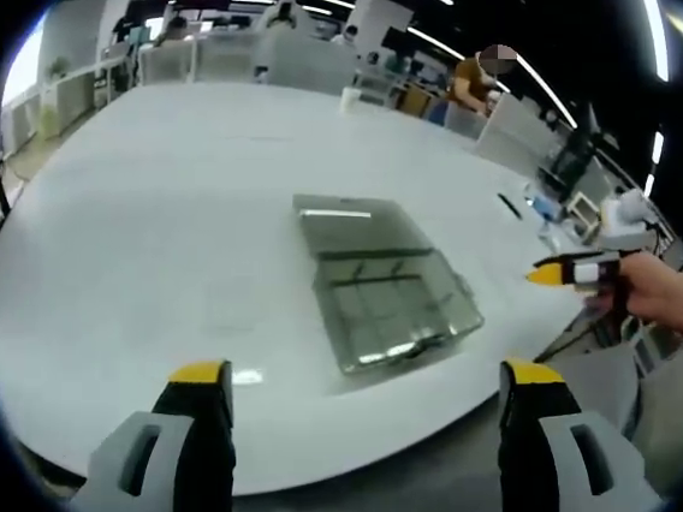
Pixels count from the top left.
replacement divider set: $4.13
Quick one: depth of point column 349, row 438 in cm? Just the number.
17.8

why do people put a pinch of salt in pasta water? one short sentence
it seasons the pasta while it cooks.

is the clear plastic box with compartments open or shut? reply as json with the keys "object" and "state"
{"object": "clear plastic box", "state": "open"}

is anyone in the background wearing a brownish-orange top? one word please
yes

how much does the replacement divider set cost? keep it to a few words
$4.13

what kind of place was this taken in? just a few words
an open-plan office

